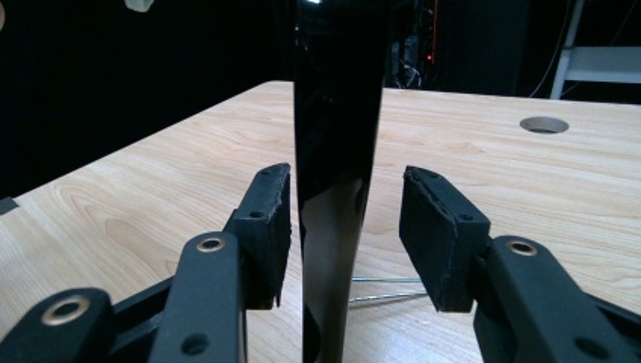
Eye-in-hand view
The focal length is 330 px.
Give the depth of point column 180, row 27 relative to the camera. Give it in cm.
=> 111.4 cm
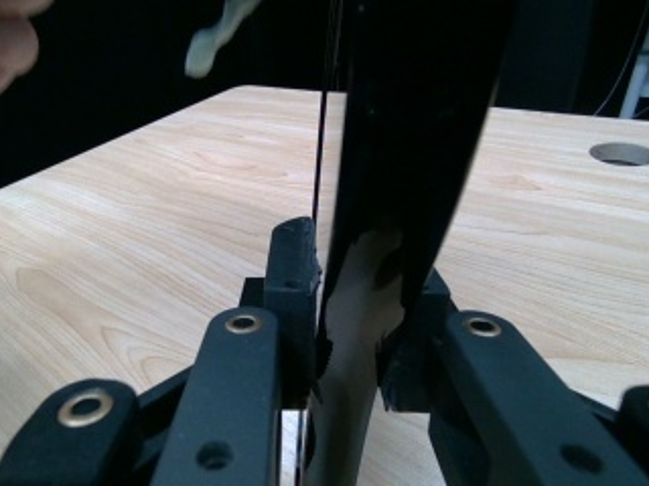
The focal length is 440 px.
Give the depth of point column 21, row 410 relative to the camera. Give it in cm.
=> 22.7 cm
